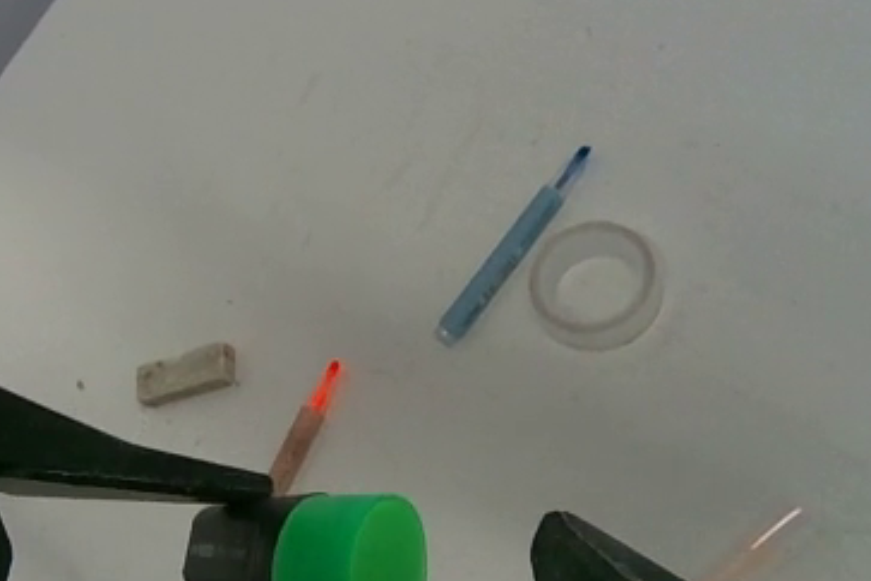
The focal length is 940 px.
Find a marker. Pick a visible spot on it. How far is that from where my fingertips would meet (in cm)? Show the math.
Where the fingertips would meet: at (268, 534), depth ≈ 14.9 cm
Marker: at (543, 205), depth ≈ 41.1 cm
Ahead = object depth − fingertip depth = 41.1 − 14.9 = 26.2 cm
Right of the fingertips ≈ 10.9 cm
Down from the fingertips ≈ -11.4 cm
Total distance = √(ahead² + right² + down²) = √(26.2² + 10.9² + (-11.4)²) = 30.6 cm
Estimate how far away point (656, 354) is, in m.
0.375
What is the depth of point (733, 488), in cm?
34.6
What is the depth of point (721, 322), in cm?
36.6
